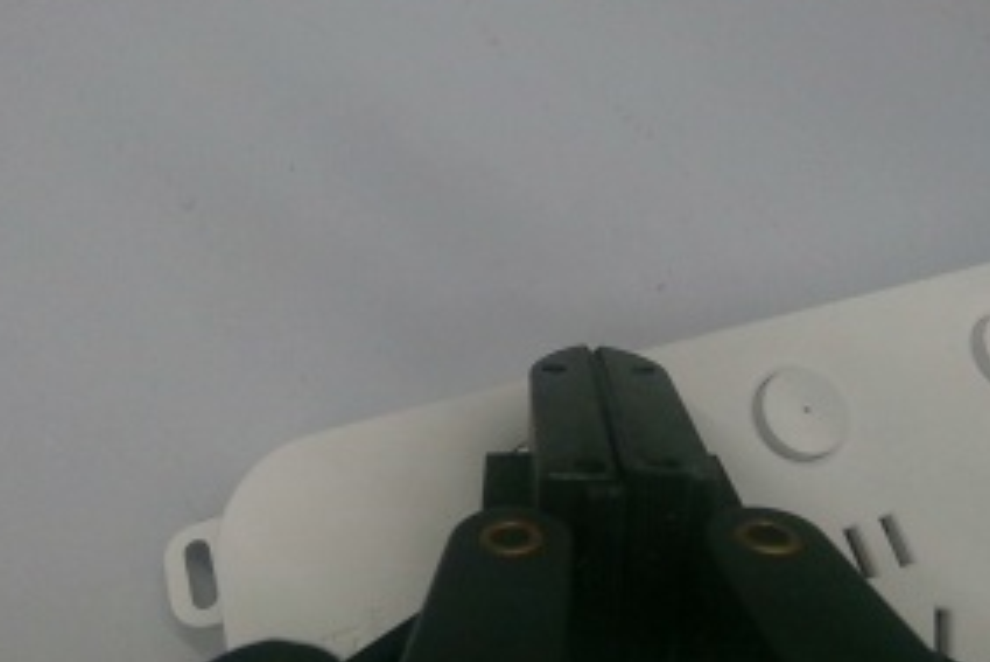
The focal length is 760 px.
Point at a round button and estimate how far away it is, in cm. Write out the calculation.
Pixel: (799, 401)
Edge pixels: (802, 369), (802, 460)
Size in the image = 460 − 369 = 91 px
Real size ≈ 1.5 cm
Depth = focal length × real size ÷ size in the image = 760 × 1.5 ÷ 91 = 12.5 cm
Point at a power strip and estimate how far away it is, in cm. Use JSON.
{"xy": [988, 415], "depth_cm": 12.4}
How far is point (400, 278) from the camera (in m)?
0.15
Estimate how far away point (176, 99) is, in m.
0.16
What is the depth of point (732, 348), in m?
0.12
